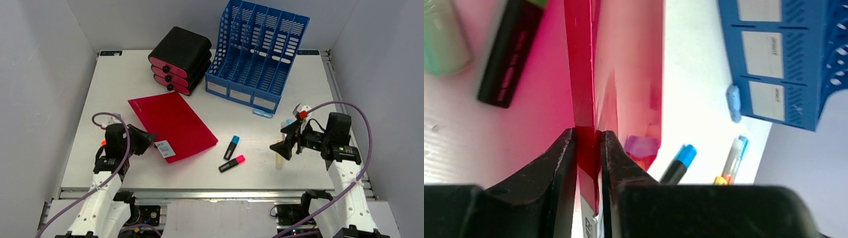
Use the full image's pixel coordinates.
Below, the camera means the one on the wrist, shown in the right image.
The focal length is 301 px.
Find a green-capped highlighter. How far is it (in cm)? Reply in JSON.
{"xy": [515, 43], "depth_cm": 19.6}
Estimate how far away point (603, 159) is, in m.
0.104
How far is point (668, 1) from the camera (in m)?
0.333
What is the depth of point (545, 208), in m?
0.067
